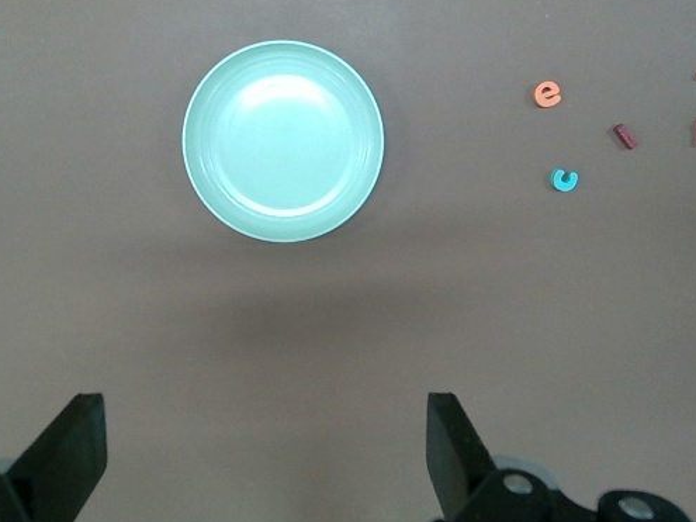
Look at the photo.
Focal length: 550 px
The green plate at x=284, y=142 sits 40.6 centimetres from the gripper's fingertips.
